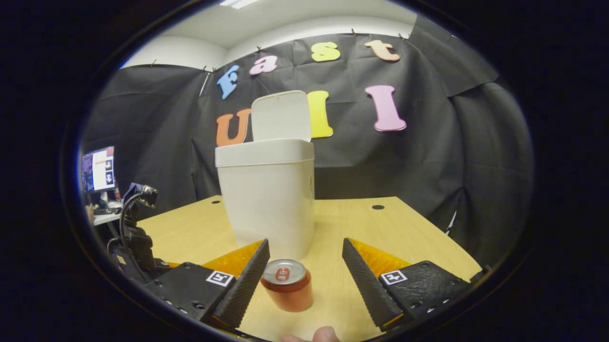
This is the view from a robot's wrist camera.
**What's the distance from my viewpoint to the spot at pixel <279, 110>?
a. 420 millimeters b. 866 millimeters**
a.

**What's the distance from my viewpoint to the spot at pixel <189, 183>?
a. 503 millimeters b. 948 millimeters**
b.

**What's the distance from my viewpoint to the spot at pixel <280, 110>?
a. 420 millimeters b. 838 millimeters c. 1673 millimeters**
a.

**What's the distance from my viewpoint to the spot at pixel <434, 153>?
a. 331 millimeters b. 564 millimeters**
b.

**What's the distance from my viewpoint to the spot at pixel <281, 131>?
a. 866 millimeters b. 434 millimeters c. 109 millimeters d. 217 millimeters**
b.

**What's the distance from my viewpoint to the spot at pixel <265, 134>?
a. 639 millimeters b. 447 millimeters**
b.

